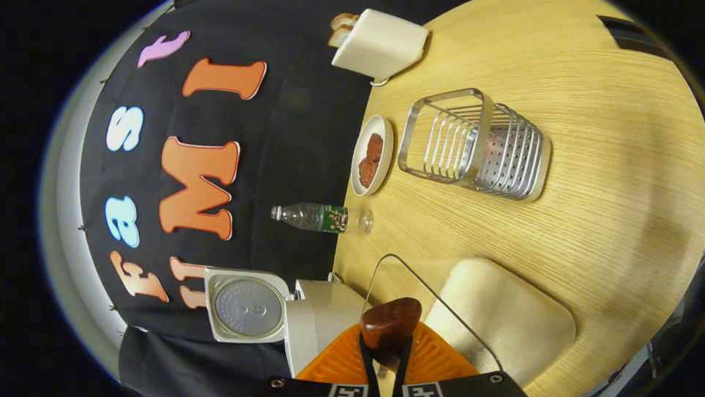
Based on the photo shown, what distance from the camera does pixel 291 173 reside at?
2.528 feet

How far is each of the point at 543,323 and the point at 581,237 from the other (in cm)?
7.5

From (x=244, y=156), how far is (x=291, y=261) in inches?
18.50

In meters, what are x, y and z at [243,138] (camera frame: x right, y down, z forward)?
(-0.369, -0.232, 0.700)

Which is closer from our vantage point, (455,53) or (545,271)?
(545,271)

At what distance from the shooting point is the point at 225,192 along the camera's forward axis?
0.72m

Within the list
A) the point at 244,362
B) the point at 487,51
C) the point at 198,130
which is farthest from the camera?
the point at 244,362

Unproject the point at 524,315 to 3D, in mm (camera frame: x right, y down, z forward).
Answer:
(123, 95, 114)

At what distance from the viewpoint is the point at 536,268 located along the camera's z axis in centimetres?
13.5

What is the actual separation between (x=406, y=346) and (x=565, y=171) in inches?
7.00

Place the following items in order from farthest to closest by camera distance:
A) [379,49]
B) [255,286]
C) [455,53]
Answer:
[255,286] > [379,49] > [455,53]

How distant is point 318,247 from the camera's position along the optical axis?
33.81 inches

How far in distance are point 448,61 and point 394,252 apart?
14.80 inches

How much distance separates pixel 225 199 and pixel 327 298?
1.881 ft

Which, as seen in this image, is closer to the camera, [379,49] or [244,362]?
[379,49]

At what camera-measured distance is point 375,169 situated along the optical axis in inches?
19.20

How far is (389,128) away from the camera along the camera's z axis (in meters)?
0.44

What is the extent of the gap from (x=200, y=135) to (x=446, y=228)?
0.81 metres

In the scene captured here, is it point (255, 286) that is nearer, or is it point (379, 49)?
point (379, 49)

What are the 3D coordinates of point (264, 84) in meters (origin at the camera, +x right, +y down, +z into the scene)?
(-0.310, -0.440, 0.668)

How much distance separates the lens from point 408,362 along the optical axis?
3.06 inches

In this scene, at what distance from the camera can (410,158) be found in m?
0.38

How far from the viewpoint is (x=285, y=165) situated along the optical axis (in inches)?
29.90
